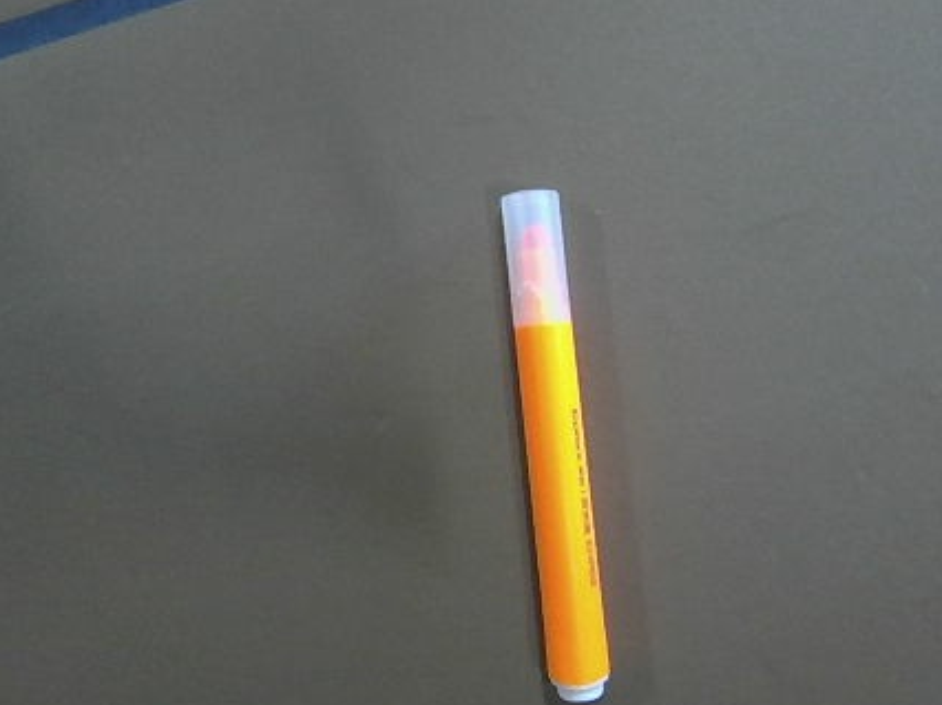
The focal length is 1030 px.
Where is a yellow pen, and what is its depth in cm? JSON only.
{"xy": [560, 487], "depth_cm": 26.8}
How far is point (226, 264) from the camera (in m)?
0.288
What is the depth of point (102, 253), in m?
0.291
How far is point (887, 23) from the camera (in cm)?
27.8
